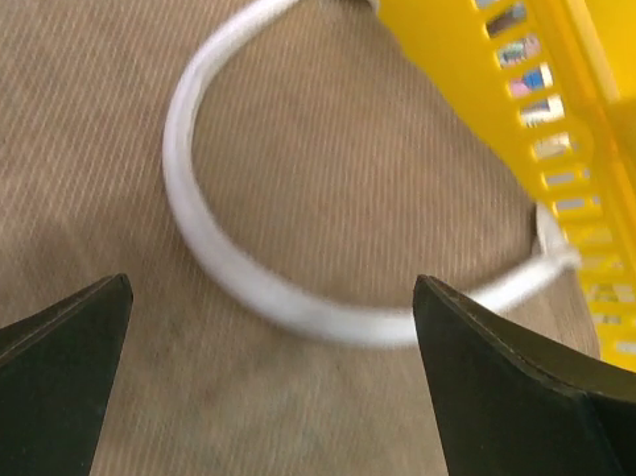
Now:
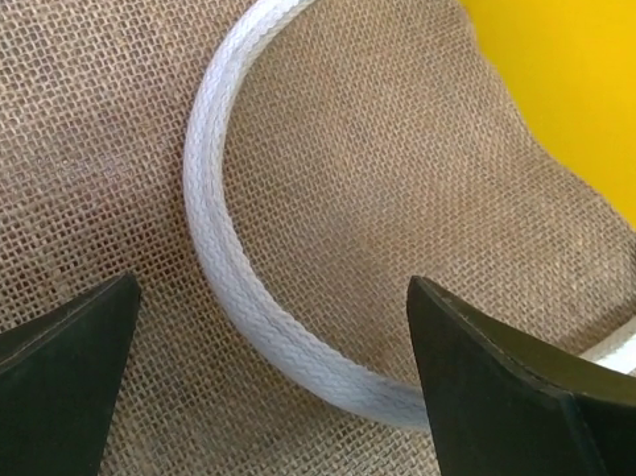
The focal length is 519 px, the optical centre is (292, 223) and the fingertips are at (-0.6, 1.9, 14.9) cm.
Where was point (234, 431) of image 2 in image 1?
[211, 356]
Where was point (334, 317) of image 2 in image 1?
[291, 263]
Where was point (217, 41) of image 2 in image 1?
[181, 65]
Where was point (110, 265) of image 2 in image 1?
[113, 234]
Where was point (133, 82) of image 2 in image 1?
[118, 96]
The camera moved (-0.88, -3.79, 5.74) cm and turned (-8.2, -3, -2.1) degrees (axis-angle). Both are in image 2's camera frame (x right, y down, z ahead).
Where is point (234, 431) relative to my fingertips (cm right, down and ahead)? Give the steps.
Match in image 1: (211, 356)
Lens distortion: small
Corrected for the turn = (211, 356) rotated by (8.2, 3, 2.1) degrees = (237, 276)
Parallax in y = 276 - 431 = -155 px
Pixels from centre = 276 - 223 = 53 px
Depth = (focal length * move down - pixels from centre * move ahead) / parallax = (519 * (-3.79) - 53 * 5.74) / (-155) = (-1967.01 - 304.22) / (-155) = -2271.23 / (-155) = 14.7 cm
Right of the camera = (x - centre x) * depth / focal length = (234 - 292) * 14.7 / 519 = -1.6 cm
Down from the camera = (y - centre y) * depth / focal length = (431 - 223) * 14.7 / 519 = 5.9 cm
Offset = (right, down, depth) - fingertips = (-1.6, 5.9, 14.7) - (-0.6, 1.9, 14.9) = (-1.0, 4.0, -0.2) cm
Between the fingers? no
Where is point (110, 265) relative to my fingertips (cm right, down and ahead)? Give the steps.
Match in image 1: (113, 234)
Lens distortion: small
Corrected for the turn = (113, 234) rotated by (8.2, 3, 2.1) degrees = (143, 154)
Parallax in y = 154 - 265 = -111 px
Pixels from centre = 154 - 223 = -69 px
Depth = (focal length * move down - pixels from centre * move ahead) / parallax = (519 * (-3.79) - (-69) * 5.74) / (-111) = (-1967.01 - (-396.06)) / (-111) = -1570.95 / (-111) = 14.2 cm
Right of the camera = (x - centre x) * depth / focal length = (110 - 292) * 14.2 / 519 = -5.0 cm
Down from the camera = (y - centre y) * depth / focal length = (265 - 223) * 14.2 / 519 = 1.1 cm
Offset = (right, down, depth) - fingertips = (-5.0, 1.1, 14.2) - (-0.6, 1.9, 14.9) = (-4.4, -0.8, -0.7) cm
Between the fingers? maybe
